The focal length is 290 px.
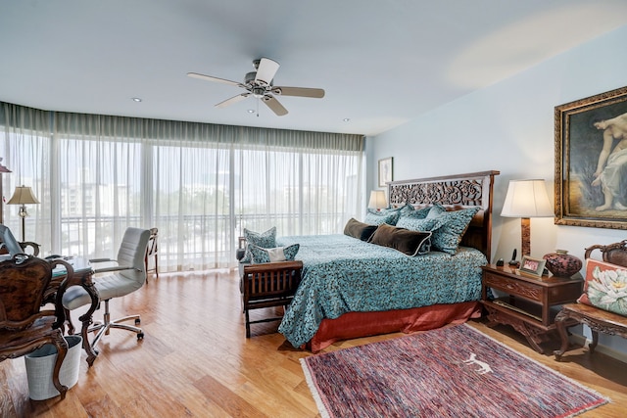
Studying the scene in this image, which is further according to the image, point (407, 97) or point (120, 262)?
point (407, 97)

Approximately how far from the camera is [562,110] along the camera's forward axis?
2.62 metres

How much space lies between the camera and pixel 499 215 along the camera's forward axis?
3.29 metres

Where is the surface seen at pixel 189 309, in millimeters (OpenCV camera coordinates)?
(-1435, 1169, 3318)

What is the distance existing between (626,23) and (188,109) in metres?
4.64

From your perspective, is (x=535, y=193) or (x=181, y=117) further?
(x=181, y=117)

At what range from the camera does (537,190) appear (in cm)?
260

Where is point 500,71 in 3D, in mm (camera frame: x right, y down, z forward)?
(1942, -1428, 2982)

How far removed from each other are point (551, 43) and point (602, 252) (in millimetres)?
1790

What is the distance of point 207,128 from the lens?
4965 mm

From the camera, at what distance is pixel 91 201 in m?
4.46

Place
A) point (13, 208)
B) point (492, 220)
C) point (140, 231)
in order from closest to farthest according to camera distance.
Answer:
point (140, 231) < point (492, 220) < point (13, 208)

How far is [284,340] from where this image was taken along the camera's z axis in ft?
8.71

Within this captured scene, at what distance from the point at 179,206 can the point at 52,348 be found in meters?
3.04

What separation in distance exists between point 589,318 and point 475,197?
160 centimetres

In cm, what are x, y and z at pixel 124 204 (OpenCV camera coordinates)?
(-304, -8, 462)

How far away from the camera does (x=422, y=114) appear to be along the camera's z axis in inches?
173

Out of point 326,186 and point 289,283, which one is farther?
point 326,186

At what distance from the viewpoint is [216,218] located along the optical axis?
199 inches

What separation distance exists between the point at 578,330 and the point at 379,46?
10.2 feet

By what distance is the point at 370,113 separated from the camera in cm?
434

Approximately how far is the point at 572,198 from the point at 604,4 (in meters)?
1.47

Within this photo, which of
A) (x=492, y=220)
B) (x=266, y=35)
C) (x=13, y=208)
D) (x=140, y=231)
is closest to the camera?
(x=266, y=35)
